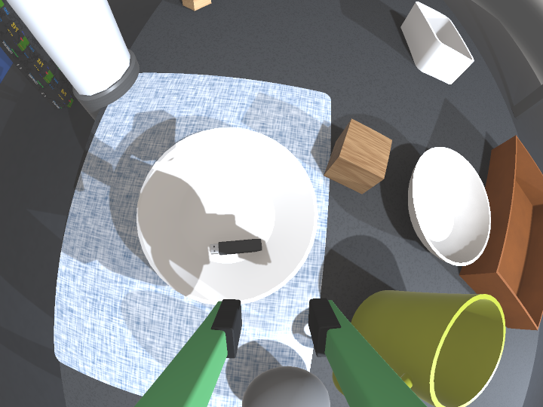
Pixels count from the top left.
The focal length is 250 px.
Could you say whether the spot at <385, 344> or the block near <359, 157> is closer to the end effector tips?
The spot at <385, 344>.
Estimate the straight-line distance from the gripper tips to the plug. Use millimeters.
Roughly 86 millimetres.
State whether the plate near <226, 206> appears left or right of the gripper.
Left.
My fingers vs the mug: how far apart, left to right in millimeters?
84 millimetres right.
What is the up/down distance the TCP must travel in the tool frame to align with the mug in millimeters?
18 millimetres down.
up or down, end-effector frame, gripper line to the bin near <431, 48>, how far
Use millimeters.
272 millimetres up.
